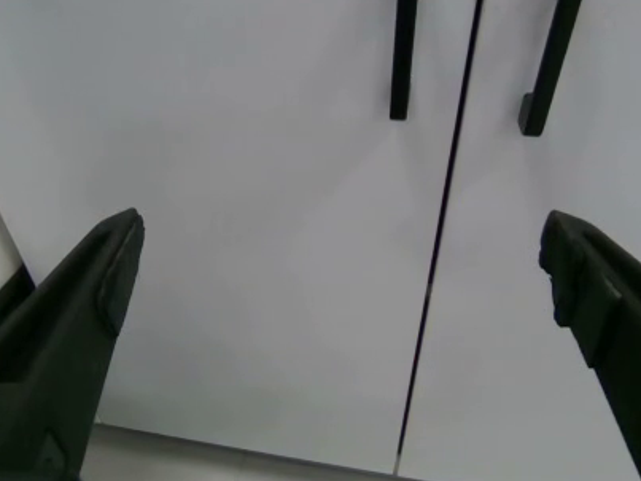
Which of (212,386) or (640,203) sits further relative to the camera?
(212,386)

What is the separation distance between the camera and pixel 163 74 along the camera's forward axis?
339 millimetres

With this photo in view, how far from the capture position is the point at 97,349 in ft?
0.316

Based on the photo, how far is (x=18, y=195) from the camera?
44.3 centimetres

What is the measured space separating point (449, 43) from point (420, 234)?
14.2cm

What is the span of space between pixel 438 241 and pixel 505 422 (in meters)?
0.245

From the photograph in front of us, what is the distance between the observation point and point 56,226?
0.458m

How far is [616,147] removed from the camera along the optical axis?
316 millimetres

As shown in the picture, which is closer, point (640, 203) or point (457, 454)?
point (640, 203)

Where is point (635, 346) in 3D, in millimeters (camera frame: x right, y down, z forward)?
(55, 19, 91)

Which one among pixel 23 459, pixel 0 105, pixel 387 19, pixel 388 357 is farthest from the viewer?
pixel 388 357

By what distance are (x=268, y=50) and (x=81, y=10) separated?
123 mm

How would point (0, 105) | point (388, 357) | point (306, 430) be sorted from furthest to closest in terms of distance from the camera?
point (306, 430) > point (388, 357) > point (0, 105)

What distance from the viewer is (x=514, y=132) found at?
0.321 metres

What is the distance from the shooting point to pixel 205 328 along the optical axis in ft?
1.680

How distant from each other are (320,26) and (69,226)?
0.296 m

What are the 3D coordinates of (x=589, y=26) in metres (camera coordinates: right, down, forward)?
(0.143, -0.114, 0.275)

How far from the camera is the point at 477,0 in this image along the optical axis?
0.279 m

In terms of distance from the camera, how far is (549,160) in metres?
0.329

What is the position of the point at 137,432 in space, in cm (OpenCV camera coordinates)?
(-25.8, 27.0, 71.5)

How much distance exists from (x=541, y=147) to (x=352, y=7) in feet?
0.476

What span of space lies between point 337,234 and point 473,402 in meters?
0.238

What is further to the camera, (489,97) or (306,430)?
(306,430)
